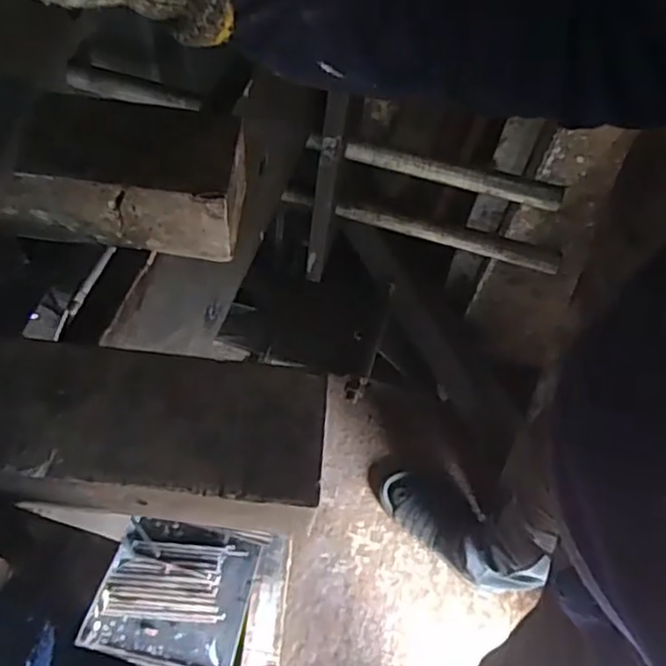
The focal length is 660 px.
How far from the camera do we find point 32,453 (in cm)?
21.5

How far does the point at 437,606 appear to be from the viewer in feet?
3.88

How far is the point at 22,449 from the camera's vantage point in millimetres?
216

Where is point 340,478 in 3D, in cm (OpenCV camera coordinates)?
(1.2, 26.9, 126.0)

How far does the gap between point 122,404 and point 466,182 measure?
50.6cm

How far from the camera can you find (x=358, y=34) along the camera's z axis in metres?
0.27

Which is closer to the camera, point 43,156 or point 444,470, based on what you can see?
point 43,156

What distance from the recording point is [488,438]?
50.99 inches

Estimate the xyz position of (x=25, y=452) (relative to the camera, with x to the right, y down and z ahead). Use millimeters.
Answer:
(-101, 39, 215)

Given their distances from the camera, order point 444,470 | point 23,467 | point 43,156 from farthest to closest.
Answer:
1. point 444,470
2. point 43,156
3. point 23,467

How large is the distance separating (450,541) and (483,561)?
8.5 centimetres

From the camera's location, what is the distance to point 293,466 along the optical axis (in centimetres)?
22.4

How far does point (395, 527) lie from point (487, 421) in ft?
0.88

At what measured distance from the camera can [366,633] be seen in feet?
3.79

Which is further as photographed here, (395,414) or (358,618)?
(395,414)

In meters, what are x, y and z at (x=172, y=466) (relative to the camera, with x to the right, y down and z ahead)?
(-0.053, 0.044, 0.218)

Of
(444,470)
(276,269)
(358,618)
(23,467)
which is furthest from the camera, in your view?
(444,470)

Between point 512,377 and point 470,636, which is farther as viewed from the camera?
point 512,377

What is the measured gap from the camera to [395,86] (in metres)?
0.30

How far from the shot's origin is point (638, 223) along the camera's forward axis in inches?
32.16

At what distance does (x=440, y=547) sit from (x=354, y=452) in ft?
0.74

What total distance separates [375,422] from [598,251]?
60.3 centimetres
